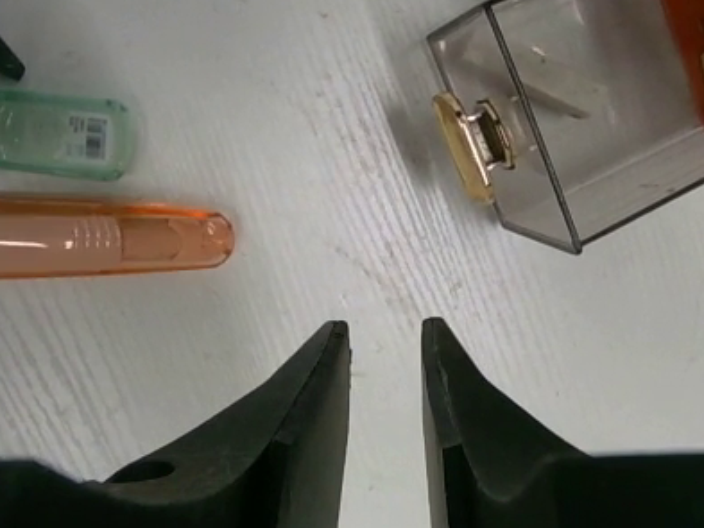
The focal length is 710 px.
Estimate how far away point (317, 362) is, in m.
0.120
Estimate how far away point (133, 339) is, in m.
0.251
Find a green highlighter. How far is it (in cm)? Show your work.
Position in the image: (34, 133)
Opposite edges: (19, 168), (27, 91)
Size in the image = √((27 − 19)² + (168 − 91)²) = 77 px
Real size ≈ 2.4 cm
Distance from the camera = focal length × real size / size in the image = 710 × 2.4 / 77 = 22.1 cm
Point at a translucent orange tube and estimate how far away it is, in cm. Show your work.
Position in the image: (18, 237)
Opposite edges: (96, 199), (96, 274)
Size in the image = 274 − 199 = 75 px
Real size ≈ 2.5 cm
Distance from the camera = focal length × real size / size in the image = 710 × 2.5 / 75 = 23.7 cm
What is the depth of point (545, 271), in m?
0.287
